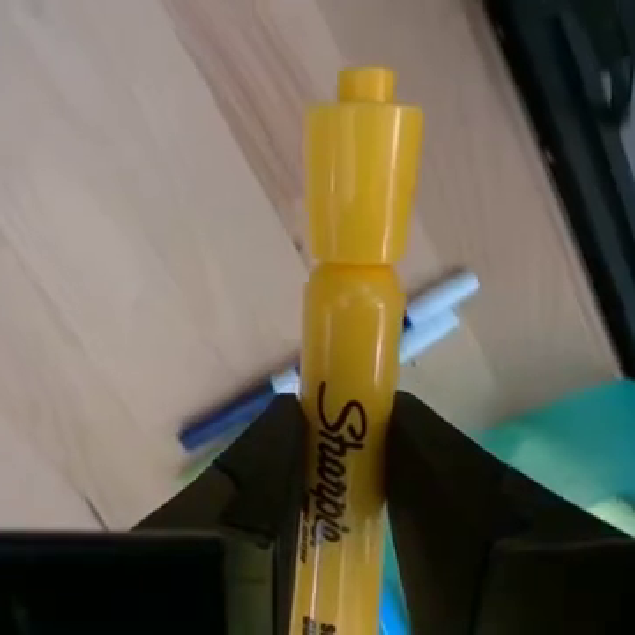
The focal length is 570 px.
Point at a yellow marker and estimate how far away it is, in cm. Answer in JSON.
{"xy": [364, 129], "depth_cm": 8.3}
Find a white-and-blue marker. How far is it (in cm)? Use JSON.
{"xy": [431, 320], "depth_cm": 22.8}
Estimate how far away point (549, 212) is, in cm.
22.1
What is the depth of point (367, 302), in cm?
8.9
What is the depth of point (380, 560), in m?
0.099
